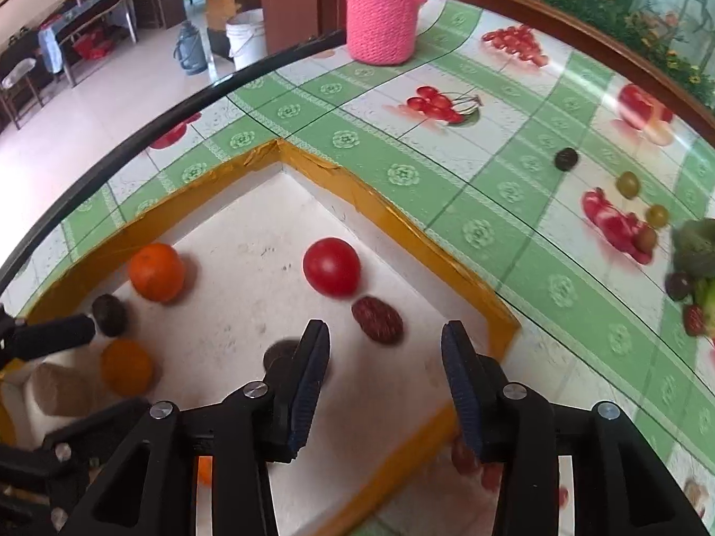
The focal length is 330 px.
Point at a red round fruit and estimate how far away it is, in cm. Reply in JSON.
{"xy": [330, 262], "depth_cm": 15.7}
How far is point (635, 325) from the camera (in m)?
0.175
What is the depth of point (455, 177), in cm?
22.9
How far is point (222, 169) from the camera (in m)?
0.182
